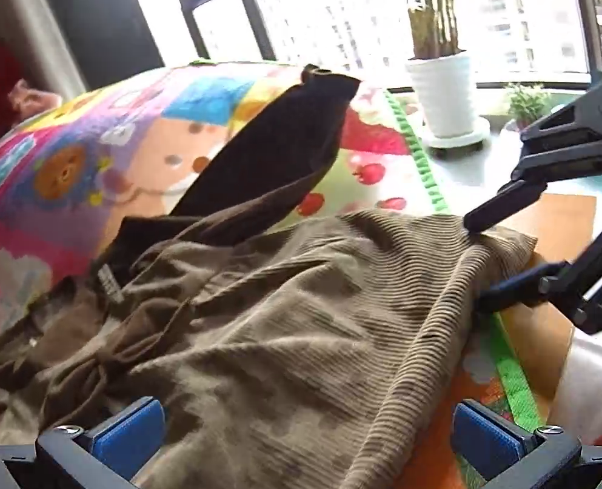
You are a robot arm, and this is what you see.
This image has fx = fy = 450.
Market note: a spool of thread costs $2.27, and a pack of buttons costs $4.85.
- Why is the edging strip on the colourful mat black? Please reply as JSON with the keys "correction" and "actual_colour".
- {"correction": "The edging strip on the mat is not black.", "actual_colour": "green"}
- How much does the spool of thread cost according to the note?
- The spool of thread costs $2.27.
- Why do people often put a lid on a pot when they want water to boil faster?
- A lid traps heat and steam, so the water warms up more quickly.
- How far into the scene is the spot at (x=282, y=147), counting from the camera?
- 447 mm
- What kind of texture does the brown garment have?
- Ribbed, like corduroy
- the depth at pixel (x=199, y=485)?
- 176 mm
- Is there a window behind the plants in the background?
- Yes, there is a bright window behind the plants.
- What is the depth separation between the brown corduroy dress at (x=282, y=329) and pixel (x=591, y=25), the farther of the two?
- 1243 mm
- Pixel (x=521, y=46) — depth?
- 1820 mm
